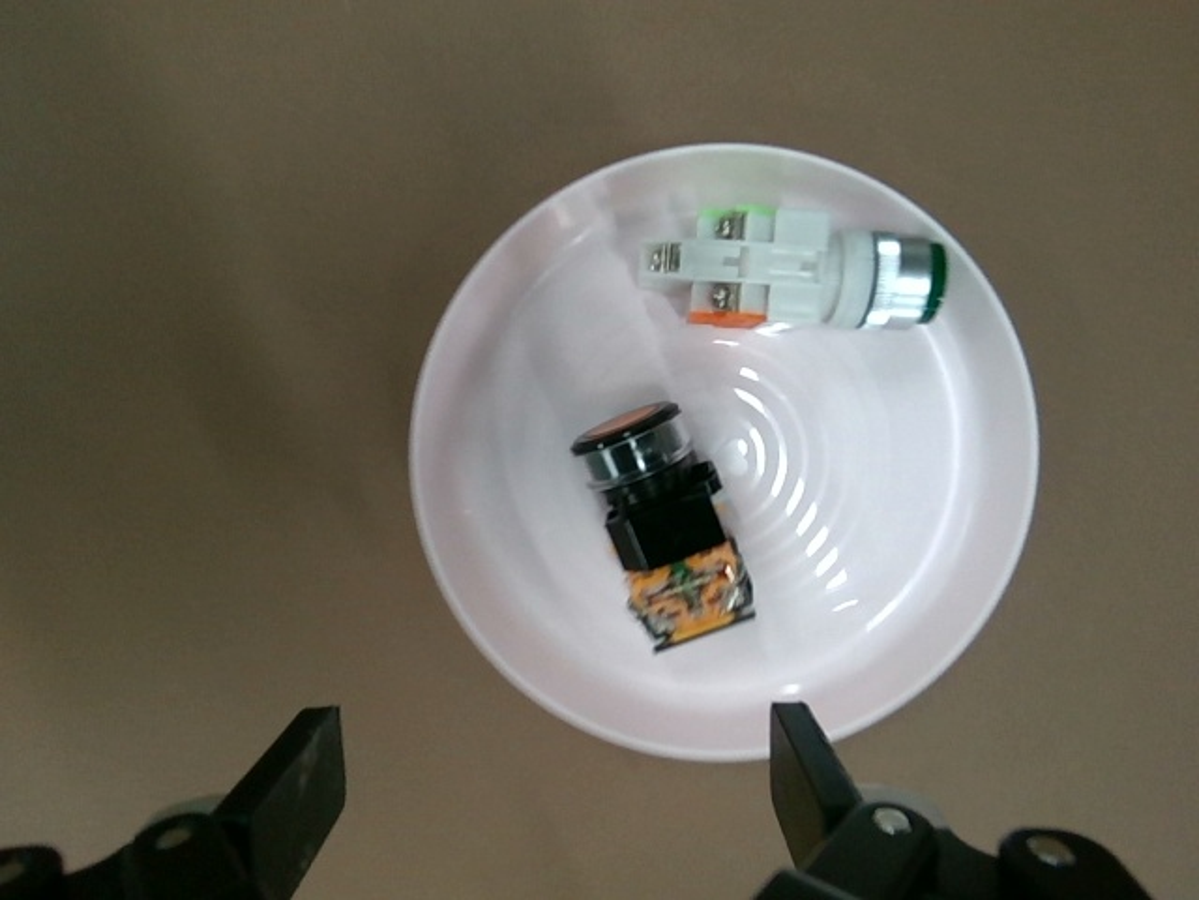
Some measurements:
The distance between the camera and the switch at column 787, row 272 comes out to 0.19 meters.
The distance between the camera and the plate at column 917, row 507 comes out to 0.22 meters.
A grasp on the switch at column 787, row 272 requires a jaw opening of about 0.03 meters.
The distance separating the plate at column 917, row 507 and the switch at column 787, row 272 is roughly 0.09 meters.
